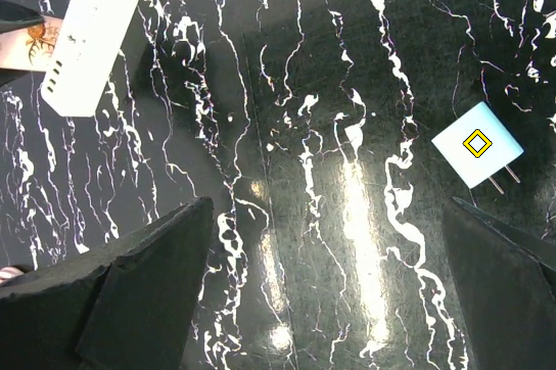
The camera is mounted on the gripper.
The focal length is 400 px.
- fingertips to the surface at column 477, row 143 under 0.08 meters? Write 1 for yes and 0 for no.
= 0
